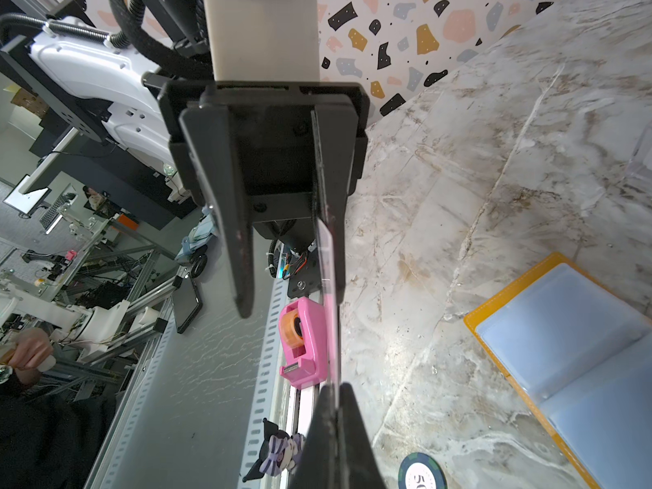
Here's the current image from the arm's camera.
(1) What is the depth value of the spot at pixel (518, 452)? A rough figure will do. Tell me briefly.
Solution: Somewhere near 199 mm.
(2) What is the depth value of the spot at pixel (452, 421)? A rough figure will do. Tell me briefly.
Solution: Somewhere near 234 mm.
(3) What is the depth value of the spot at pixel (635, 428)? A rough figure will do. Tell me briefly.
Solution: Somewhere near 166 mm.
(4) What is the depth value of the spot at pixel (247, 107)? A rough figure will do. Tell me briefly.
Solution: Somewhere near 119 mm.
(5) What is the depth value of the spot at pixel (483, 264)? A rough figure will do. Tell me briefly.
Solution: Somewhere near 285 mm.
